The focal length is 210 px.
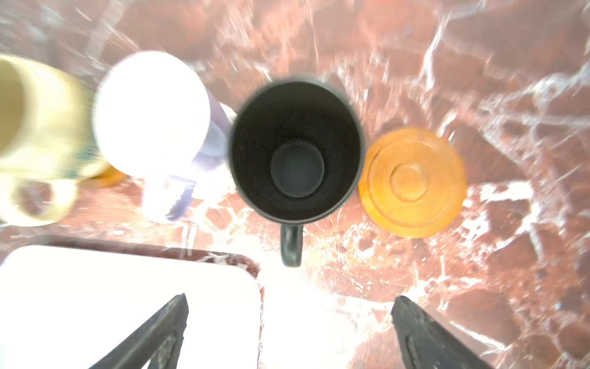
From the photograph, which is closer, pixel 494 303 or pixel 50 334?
pixel 494 303

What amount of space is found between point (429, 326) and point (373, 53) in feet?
0.854

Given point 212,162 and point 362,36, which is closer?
point 212,162

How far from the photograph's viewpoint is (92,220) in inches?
10.09

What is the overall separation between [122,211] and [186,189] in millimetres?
111

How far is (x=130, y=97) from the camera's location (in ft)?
0.534

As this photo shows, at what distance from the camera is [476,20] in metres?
0.236

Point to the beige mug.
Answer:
(38, 127)

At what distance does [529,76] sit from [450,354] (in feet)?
1.037

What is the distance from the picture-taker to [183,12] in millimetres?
264

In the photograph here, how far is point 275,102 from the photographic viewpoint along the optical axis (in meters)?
0.155

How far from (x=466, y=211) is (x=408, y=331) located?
0.674 feet

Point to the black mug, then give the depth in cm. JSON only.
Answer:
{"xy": [297, 153], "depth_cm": 23.6}

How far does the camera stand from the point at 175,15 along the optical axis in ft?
0.866

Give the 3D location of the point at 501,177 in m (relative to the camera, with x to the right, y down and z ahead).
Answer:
(0.231, -0.008, 0.224)

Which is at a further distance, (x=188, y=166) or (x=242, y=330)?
(x=242, y=330)

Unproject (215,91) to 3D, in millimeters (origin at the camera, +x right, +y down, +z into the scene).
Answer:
(-89, -109, 254)

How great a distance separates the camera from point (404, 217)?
21.9 centimetres

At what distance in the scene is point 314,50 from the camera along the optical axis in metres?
0.248
